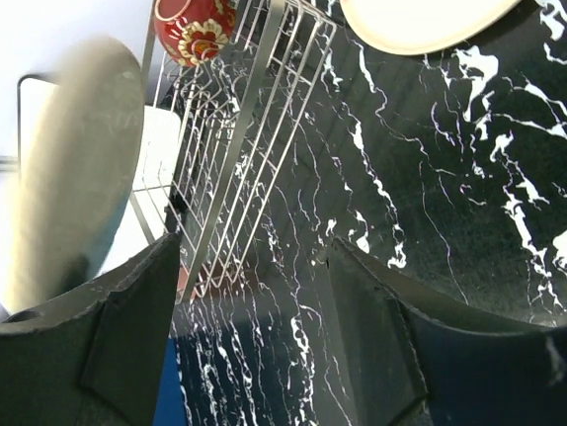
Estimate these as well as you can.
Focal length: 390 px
Input: Is the glossy red patterned bowl at (195, 15) beyond where the jaws end up after a 18 centimeters advance along their pointing direction? Answer yes or no.
Output: Yes
Input: Is the gripper currently to the right of the glossy red patterned bowl at (195, 15), so that it must move left? Answer yes or no.
Output: Yes
